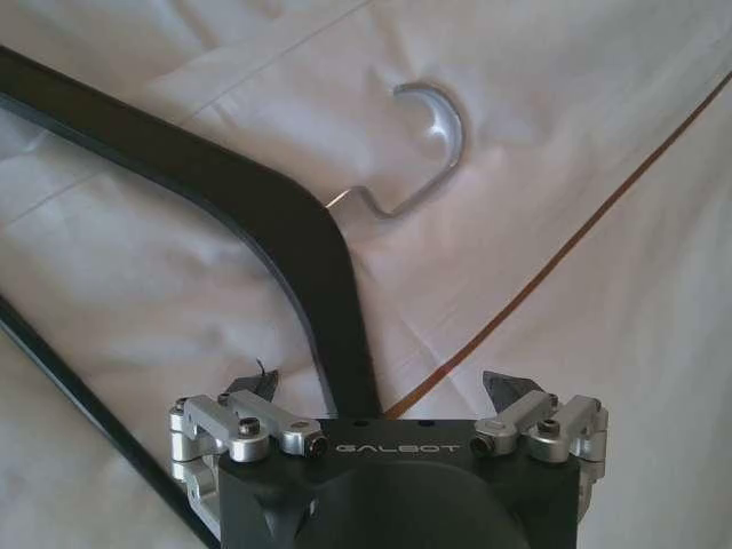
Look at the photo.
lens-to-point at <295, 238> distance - 214 mm
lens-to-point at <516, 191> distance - 256 mm
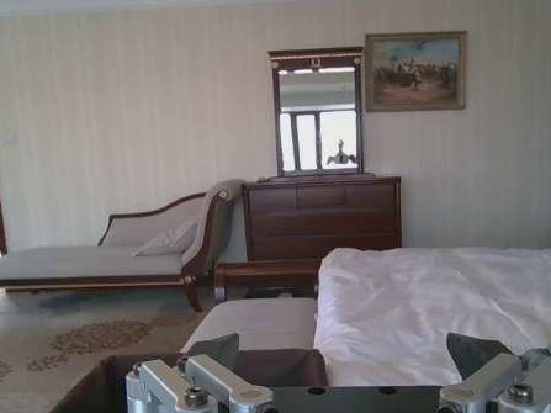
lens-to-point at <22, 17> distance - 4134 mm
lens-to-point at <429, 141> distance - 3971 mm
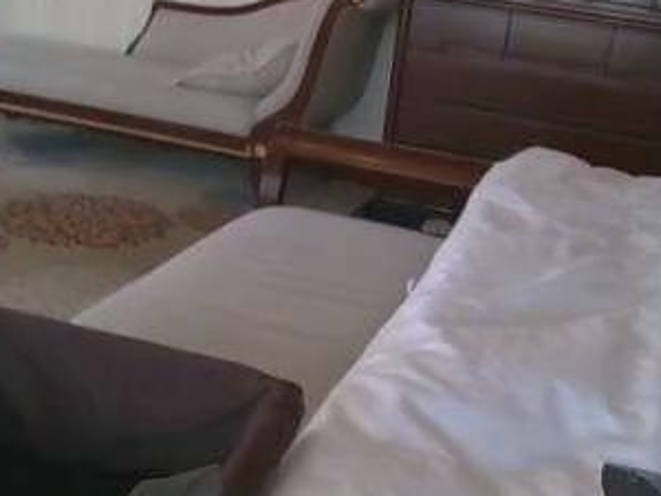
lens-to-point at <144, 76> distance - 3450 mm
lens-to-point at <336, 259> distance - 1495 mm
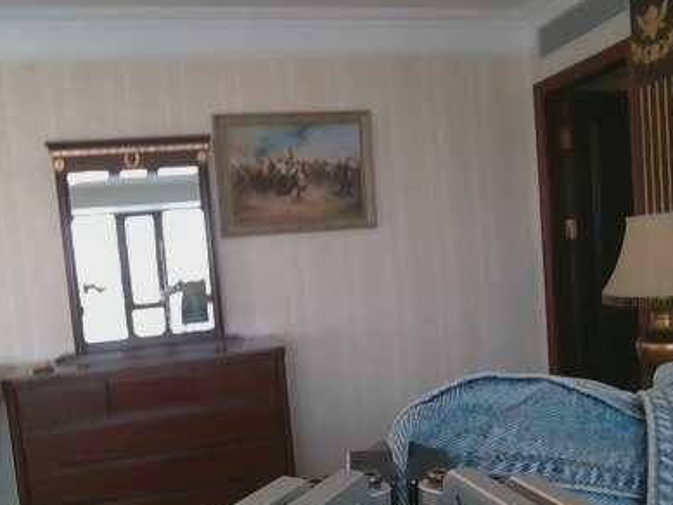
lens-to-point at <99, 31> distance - 3363 mm
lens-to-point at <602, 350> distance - 3790 mm
